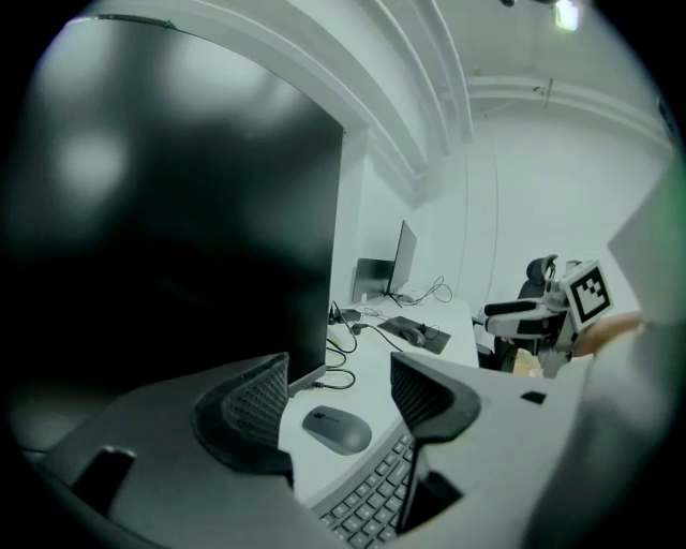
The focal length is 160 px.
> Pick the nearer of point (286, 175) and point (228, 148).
point (228, 148)
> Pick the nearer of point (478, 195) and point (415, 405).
point (415, 405)
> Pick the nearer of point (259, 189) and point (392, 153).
point (259, 189)
